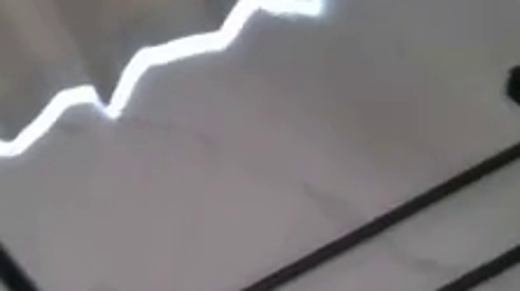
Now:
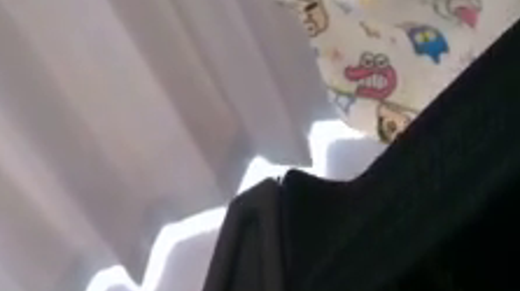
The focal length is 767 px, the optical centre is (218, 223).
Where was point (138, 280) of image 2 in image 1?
[106, 100]
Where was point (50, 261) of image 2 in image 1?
[10, 69]
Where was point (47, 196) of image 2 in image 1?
out of view
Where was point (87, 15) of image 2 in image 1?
out of view
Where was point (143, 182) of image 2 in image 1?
out of view
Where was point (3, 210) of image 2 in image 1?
out of view
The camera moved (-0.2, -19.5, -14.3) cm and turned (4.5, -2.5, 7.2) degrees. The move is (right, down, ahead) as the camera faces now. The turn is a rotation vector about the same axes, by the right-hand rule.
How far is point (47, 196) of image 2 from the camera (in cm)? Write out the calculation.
Match in image 1: out of view, so can't triangulate
Depth ~ 139.9 cm
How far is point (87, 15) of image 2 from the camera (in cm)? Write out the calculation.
Match in image 1: out of view, so can't triangulate
Depth ~ 120.8 cm
